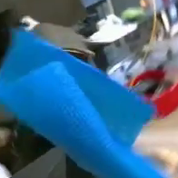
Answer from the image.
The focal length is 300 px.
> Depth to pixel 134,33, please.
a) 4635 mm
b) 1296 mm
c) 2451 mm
c)
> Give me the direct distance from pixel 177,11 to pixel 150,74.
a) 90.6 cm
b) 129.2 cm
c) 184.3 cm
c)
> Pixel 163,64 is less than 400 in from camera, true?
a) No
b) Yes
b)
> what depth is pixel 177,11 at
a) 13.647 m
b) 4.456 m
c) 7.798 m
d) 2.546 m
b)
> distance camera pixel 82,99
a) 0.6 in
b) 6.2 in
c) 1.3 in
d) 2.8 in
b)
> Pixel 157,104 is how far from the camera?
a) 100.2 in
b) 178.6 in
a)
